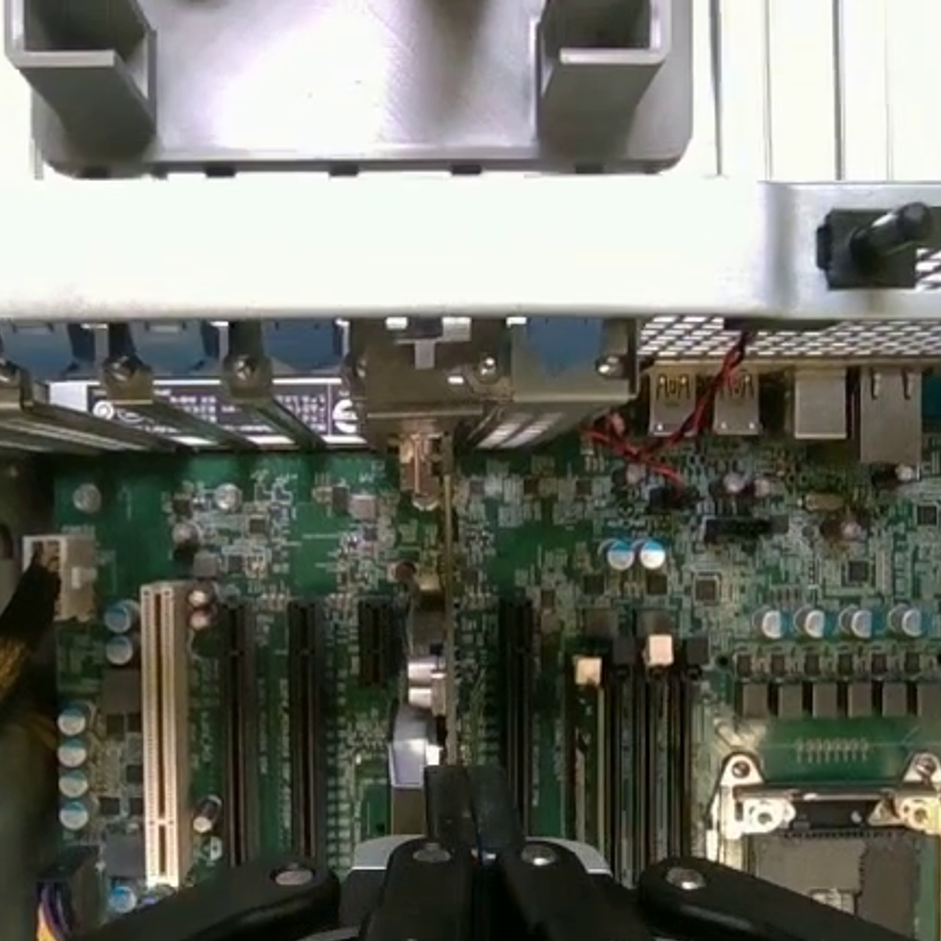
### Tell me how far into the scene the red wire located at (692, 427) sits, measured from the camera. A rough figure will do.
24 cm

